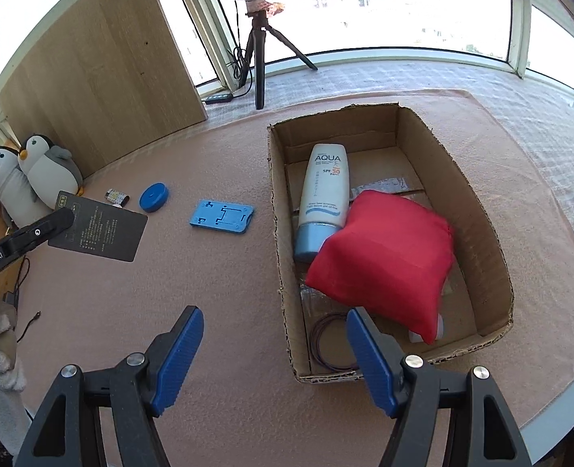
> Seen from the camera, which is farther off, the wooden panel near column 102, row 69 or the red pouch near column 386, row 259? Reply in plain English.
Probably the wooden panel.
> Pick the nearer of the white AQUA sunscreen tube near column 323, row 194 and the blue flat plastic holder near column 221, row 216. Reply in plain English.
Closer: the white AQUA sunscreen tube
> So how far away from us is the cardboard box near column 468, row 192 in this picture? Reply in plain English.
Its depth is about 17.3 cm.
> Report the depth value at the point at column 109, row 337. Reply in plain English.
It's about 23.4 cm away.
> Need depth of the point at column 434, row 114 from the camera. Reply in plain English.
Estimated at 32.2 cm.
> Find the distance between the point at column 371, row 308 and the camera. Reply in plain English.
Somewhere near 16.1 cm.
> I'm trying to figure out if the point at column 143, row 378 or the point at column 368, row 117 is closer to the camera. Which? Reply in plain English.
The point at column 143, row 378 sits closer.
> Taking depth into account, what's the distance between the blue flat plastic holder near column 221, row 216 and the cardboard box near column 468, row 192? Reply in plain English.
Approximately 25.9 cm.
